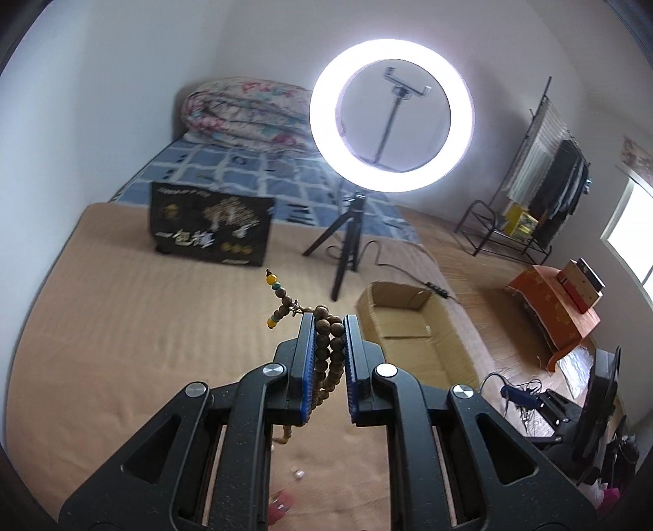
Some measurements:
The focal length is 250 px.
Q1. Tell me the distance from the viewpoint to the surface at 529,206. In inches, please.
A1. About 72 in.

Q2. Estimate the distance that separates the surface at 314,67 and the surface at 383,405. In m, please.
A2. About 1.60 m.

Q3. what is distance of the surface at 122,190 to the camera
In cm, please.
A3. About 53 cm.

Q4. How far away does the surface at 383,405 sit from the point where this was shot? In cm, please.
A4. About 6 cm.

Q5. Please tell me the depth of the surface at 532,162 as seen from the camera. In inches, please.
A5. About 55 in.

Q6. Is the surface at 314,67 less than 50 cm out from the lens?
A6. No.

